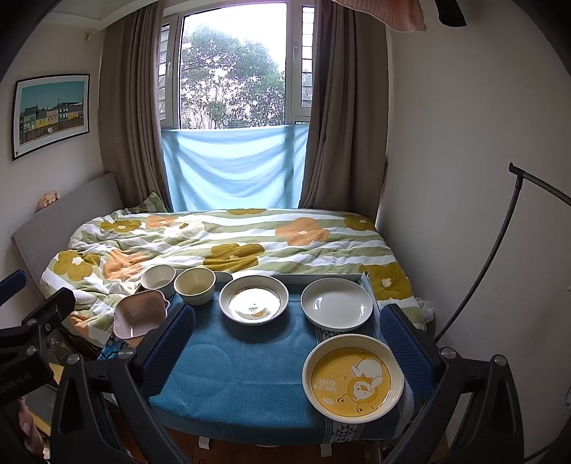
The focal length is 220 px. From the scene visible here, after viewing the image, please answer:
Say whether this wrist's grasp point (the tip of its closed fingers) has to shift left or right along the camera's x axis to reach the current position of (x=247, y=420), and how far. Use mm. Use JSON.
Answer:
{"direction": "left", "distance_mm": 70}

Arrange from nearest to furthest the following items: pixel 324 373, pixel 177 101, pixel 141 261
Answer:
pixel 324 373 → pixel 141 261 → pixel 177 101

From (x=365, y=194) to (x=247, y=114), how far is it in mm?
1085

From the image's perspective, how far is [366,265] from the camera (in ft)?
3.242

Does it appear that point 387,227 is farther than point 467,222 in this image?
Yes

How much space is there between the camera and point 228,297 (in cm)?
54.8

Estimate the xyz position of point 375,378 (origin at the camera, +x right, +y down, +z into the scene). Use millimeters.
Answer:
(176, 267, 347)

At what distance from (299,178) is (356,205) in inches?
19.30

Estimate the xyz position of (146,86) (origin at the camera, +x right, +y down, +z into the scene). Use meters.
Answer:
(-1.040, -1.165, 1.063)

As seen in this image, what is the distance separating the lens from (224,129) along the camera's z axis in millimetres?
1477

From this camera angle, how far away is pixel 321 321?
0.502m

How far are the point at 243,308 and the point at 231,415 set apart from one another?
27.8 cm

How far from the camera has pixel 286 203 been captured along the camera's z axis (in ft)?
5.845

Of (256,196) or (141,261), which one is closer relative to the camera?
(141,261)

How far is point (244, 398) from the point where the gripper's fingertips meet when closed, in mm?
330

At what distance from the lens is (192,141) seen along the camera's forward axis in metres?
1.496

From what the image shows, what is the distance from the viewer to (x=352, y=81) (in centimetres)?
112.5

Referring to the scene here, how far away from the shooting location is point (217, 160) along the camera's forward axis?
158.5cm

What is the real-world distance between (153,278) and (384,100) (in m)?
1.641

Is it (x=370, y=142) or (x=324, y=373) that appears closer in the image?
(x=324, y=373)

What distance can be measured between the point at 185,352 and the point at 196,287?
20.9cm

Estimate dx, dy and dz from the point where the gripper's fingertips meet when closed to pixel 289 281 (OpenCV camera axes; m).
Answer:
(0.009, 0.072, 0.485)

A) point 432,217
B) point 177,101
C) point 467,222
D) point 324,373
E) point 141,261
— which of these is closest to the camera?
point 324,373

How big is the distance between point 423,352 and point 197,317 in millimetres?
535

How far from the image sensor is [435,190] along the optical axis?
84.0cm

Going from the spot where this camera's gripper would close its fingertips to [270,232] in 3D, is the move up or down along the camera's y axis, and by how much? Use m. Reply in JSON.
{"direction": "up", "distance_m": 0.099}

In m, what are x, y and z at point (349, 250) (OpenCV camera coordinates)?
(0.331, 0.036, 1.119)
